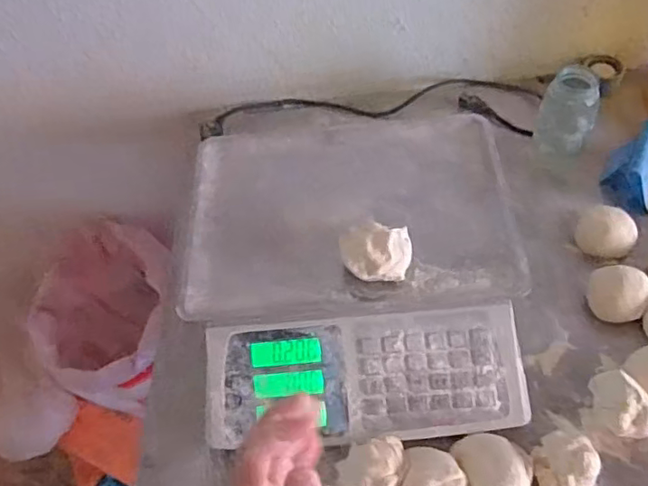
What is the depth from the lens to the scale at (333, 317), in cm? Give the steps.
Edge pixels: (177, 280), (530, 280)
Physical size across the view ≈ 37.9 cm
Size in the image = 530 - 177 = 353 px
Focal length ≈ 580 px
Distance from the camera = focal length * physical size / size in the image = 580 * 37.9 / 353 = 62.3 cm
